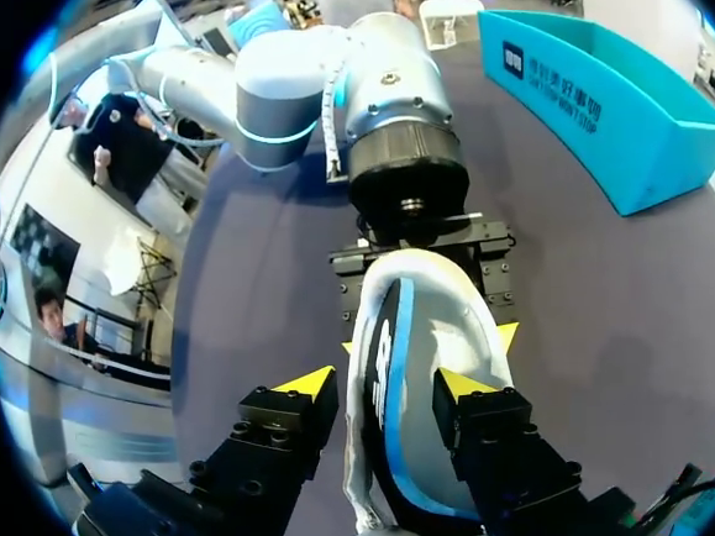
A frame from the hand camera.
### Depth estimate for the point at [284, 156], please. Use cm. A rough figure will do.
28

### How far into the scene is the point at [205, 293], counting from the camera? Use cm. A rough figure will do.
35

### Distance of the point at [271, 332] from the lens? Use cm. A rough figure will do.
27

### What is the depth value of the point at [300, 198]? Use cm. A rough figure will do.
35

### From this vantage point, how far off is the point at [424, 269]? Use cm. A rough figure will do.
11

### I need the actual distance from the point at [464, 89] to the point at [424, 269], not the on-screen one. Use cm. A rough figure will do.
41

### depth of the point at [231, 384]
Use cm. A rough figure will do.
26

